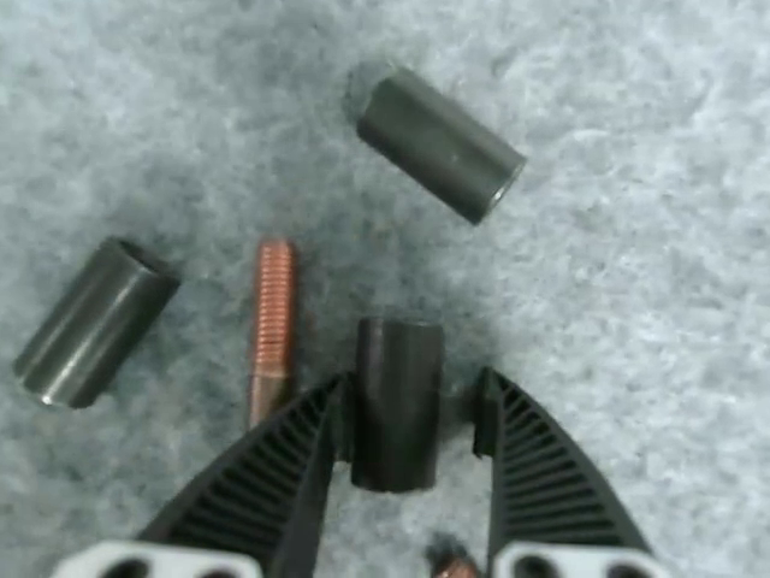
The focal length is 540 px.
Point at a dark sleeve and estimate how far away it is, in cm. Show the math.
Position in the image: (397, 411)
Opposite edges: (391, 492), (402, 320)
Size in the image = sqrt((402 - 391)**2 + (492 - 320)**2) = 172 px
Actual size ~ 3.4 cm
Distance from the camera = focal length * actual size / size in the image = 540 * 3.4 / 172 = 10.7 cm
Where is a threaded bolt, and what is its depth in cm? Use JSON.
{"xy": [273, 318], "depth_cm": 11.7}
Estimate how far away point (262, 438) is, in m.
0.099
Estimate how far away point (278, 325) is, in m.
0.117
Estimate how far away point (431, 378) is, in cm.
11.2
